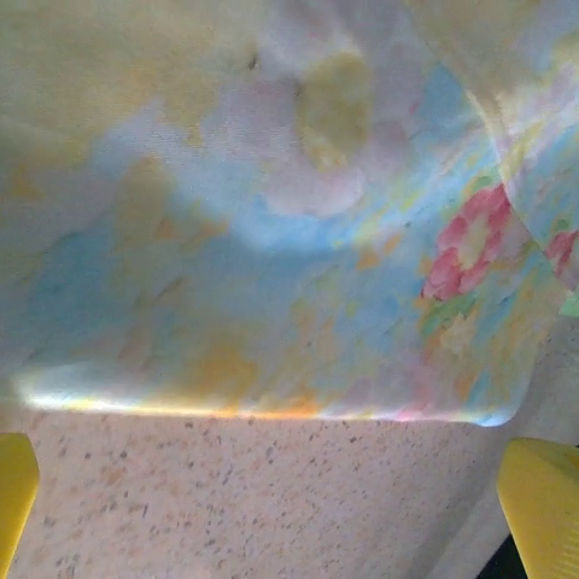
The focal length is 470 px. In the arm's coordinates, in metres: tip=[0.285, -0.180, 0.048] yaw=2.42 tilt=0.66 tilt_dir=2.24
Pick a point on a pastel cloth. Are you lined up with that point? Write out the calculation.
Pastel cloth: pixel (270, 208)
Where the gripper would land if lowered straight down: (178, 364)
Error right in the picture ≈ 0.028 m
Error up in the picture ≈ 0.034 m
Picture right, in the arm's axes = (cos(yaw), sin(yaw)) = (cos(2.42), sin(2.42)) = (-0.751, 0.661)
Picture up, in the arm's axes = (-sin(yaw), cos(yaw)) = (-0.661, -0.751)
Move = error right * picture right + error up * picture up = 0.028 * (-0.751, 0.661) + 0.034 * (-0.661, -0.751) = (-0.044, -0.007) m
Target = tip + move = (0.285, -0.180) + (-0.044, -0.007) = (0.241, -0.187) m
Distance to move = sqrt((-0.044)^2 + (-0.007)^2) = 0.045 m
Lined up (within 0.02 m)? 0.045 >= 0.02, so no
